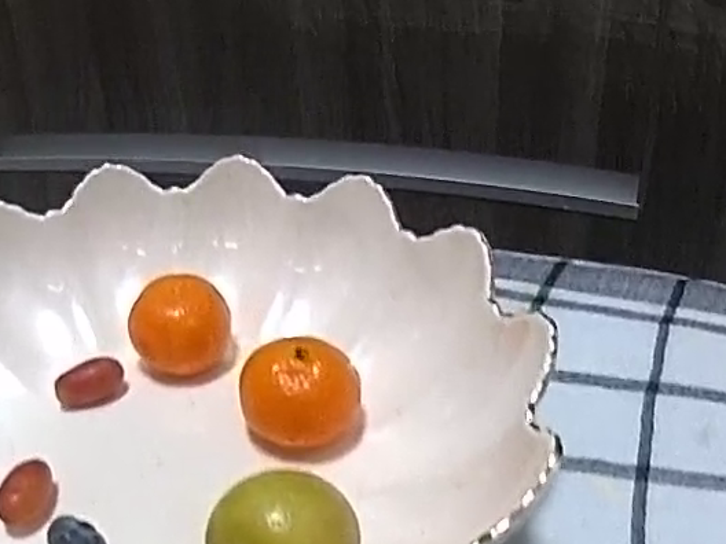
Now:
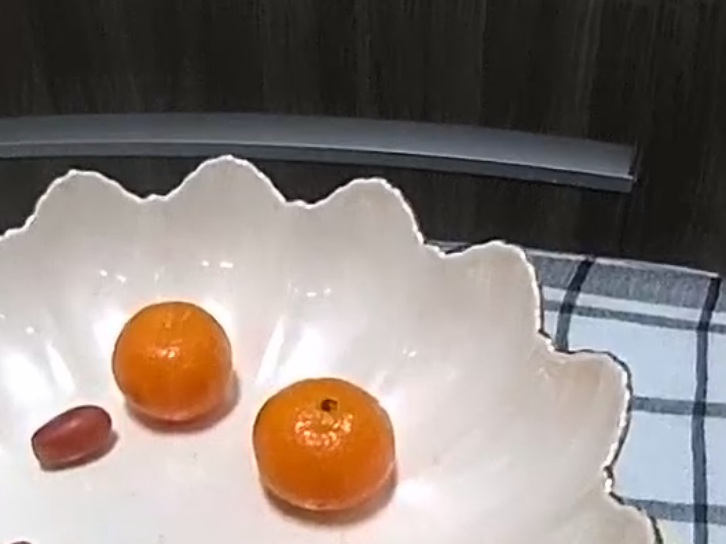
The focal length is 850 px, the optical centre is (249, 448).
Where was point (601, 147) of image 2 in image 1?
[610, 176]
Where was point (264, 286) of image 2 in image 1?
[264, 264]
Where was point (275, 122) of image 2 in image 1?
[309, 146]
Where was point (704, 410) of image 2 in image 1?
[657, 388]
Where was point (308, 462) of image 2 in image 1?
[282, 402]
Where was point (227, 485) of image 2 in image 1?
[218, 426]
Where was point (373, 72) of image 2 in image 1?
[397, 99]
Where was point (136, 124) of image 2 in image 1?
[182, 144]
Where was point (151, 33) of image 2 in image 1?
[197, 58]
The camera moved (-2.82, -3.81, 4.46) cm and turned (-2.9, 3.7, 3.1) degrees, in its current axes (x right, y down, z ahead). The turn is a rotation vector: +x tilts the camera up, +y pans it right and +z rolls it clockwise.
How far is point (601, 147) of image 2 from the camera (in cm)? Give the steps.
Same point in image 1: (610, 176)
Lens distortion: too large to triangulate
Depth ≈ 55.6 cm
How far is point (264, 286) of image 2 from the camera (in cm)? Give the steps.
Same point in image 1: (264, 264)
Lens distortion: small
Corrected for the turn = (264, 264) rotated by (2.9, -3.7, -3.1) degrees = (198, 219)
Parallax in y = 219 − 286 = -67 px
Pixels from centre = 219 − 448 = -229 px
Depth = (focal length × move down − pixels from centre × move ahead) ÷ parallax = (850 × (-3.81) − (-229) × 4.46) ÷ (-67) = (-3238.5 − (-1021.34)) ÷ (-67) = -2217.16 ÷ (-67) = 33.1 cm
